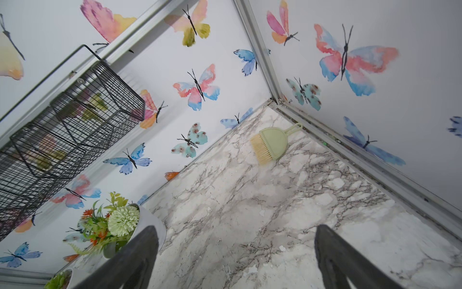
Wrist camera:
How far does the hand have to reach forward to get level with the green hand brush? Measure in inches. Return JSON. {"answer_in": 14.7}
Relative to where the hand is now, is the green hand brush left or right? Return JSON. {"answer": "right"}
